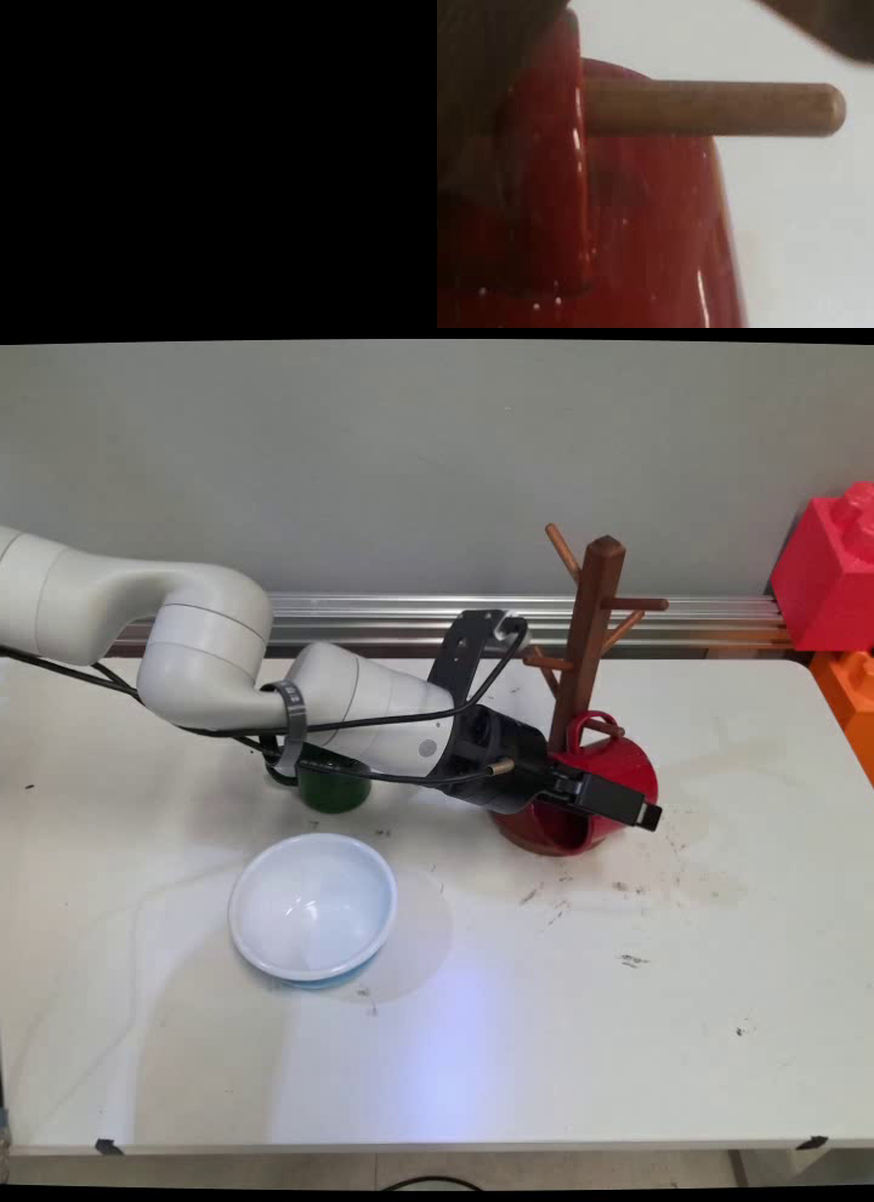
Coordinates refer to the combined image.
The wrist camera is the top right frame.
Q1. Distance between the red mug located at (619, 295) and the surface at (580, 87) please
Use mm. Roughly is fine.
A1. About 39mm

Q2. Which one is closer up, the surface at (580, 87) or the surface at (658, 169)?
A2. The surface at (580, 87)

Q3. Work out how far the surface at (473, 4) is from the camera's viewpoint. Use mm. Roughly is fine.
A3. About 112mm

Q4. How far back from the lens is the red mug located at (619, 295)? Use mm. Roughly is fine.
A4. About 154mm

